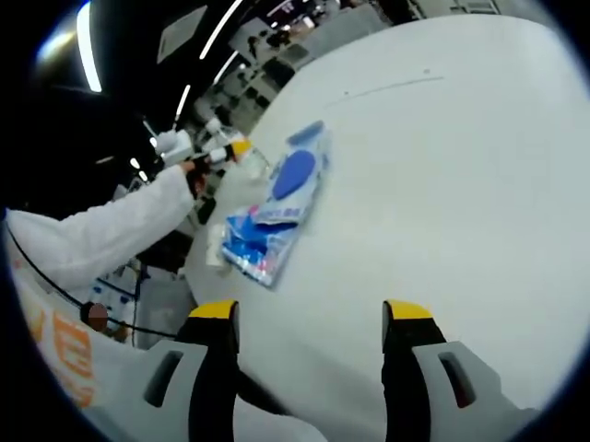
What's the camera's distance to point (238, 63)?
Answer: 3.020 metres.
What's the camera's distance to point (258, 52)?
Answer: 2.354 metres.
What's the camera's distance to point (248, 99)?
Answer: 3.785 metres.
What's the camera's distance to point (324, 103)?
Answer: 0.428 metres.
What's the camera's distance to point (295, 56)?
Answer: 2.021 metres.
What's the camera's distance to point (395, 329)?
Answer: 0.071 metres.
